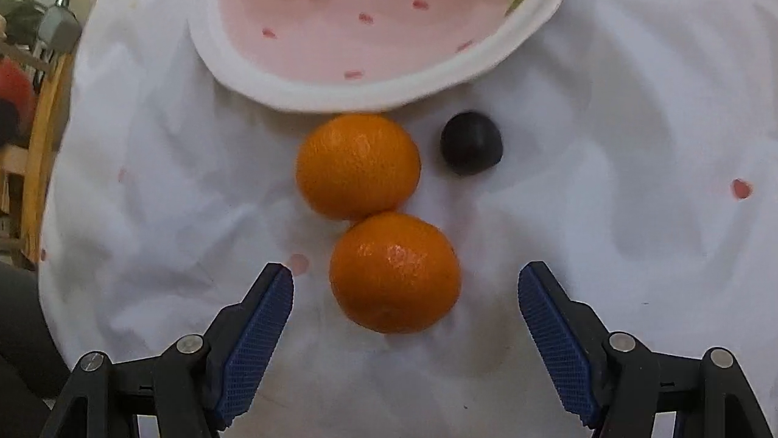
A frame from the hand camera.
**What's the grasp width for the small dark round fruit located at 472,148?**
23 millimetres

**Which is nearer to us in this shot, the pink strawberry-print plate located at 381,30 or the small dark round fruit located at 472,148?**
the small dark round fruit

